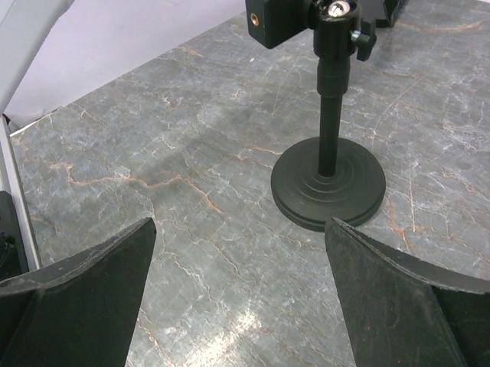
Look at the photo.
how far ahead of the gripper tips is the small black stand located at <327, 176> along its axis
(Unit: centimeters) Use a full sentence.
The forward offset of the small black stand located at <327, 176> from the gripper's fingertips along the tool axis is 11.3 cm.

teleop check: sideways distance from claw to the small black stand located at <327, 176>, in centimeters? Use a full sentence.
Relative to the jaws, the side-to-side position of the small black stand located at <327, 176> is 8.4 cm to the right.

